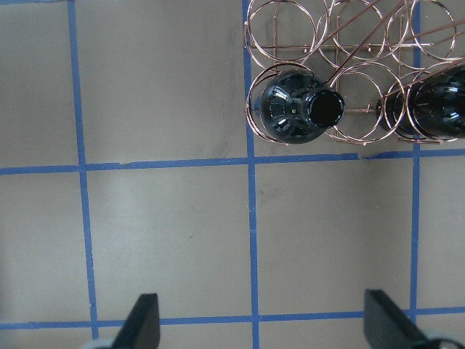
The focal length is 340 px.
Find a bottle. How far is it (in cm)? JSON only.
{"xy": [307, 118], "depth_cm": 23.2}
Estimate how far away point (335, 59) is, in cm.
47.0
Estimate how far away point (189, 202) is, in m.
0.49
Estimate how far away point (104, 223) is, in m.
0.49
